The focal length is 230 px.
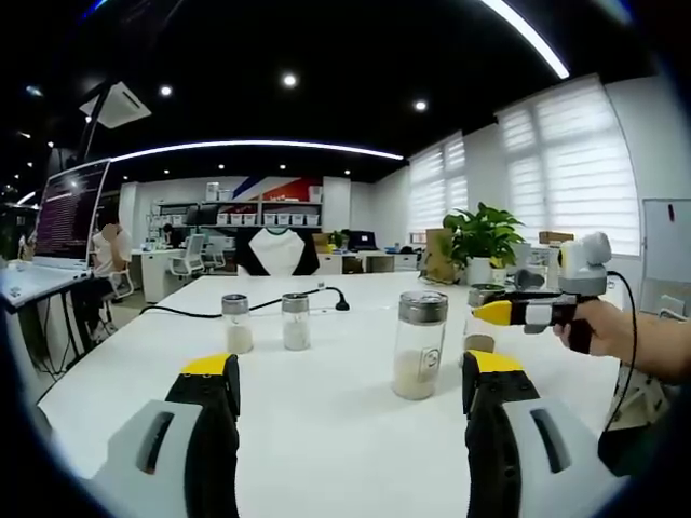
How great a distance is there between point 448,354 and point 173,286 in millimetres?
3451

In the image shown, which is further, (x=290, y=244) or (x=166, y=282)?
(x=166, y=282)

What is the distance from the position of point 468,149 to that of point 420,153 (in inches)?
50.71

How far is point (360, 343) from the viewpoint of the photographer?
1.233 ft

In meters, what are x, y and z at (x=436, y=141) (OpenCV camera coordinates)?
(1.394, -1.914, 3.279)

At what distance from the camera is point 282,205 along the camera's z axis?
4858 millimetres

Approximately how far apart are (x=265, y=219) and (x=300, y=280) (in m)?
4.190

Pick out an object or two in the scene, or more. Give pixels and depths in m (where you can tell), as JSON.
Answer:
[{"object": "monitor", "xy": [70, 212]}, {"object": "half-hidden bottle", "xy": [477, 300], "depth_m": 0.257}, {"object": "potted plant", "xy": [482, 233], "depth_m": 0.783}, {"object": "table", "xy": [324, 432], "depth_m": 0.166}, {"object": "tall bottle", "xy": [419, 346], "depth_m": 0.213}, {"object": "black cable", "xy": [341, 302]}]

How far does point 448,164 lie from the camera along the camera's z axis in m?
3.148

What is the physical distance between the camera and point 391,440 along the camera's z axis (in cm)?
15.4

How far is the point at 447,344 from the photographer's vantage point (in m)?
0.356

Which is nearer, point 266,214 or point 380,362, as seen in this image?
point 380,362

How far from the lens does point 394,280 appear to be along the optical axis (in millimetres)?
1074

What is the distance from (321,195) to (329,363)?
5.066 meters

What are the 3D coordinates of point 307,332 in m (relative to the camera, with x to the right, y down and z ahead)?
(-0.075, 0.125, 0.350)

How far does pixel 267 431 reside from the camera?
156 mm

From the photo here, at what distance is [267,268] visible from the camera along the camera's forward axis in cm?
111.3

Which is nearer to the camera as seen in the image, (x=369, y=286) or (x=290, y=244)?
(x=369, y=286)
